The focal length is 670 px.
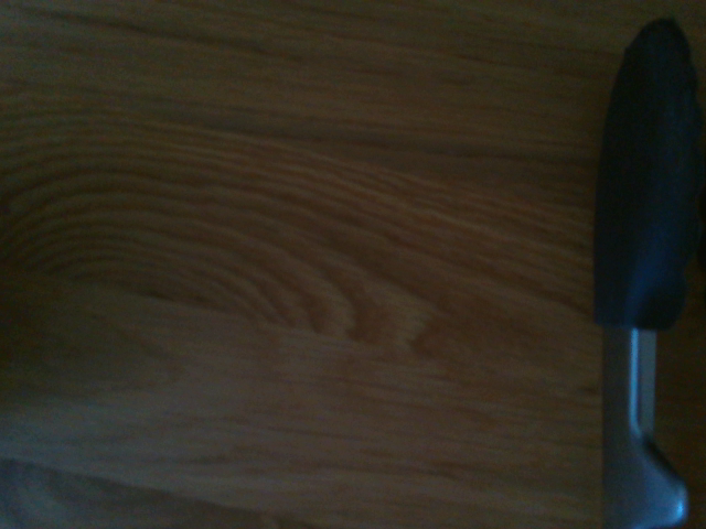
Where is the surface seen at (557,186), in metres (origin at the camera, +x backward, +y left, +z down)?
(-0.197, -0.060, -0.021)

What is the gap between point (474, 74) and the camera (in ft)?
0.655

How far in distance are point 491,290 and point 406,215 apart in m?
0.033

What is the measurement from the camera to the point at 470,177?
0.197 meters

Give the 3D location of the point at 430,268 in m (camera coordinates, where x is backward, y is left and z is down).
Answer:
(-0.194, -0.022, 0.003)

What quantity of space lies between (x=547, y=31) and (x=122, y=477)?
178mm

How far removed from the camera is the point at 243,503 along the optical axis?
187 mm

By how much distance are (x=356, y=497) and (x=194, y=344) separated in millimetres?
63

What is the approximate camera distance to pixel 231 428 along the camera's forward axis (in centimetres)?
18.9

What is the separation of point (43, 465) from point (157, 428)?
3.3 centimetres

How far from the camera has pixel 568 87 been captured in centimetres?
20.0

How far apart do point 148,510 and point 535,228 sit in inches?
5.32

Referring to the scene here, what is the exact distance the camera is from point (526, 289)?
0.194 metres

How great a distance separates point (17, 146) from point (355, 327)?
0.111 m

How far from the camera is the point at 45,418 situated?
0.188 metres

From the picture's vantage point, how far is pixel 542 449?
0.190m

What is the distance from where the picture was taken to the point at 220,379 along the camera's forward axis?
0.624 feet

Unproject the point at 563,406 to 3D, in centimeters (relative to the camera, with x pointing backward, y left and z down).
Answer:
(-19.1, -5.9, 4.2)
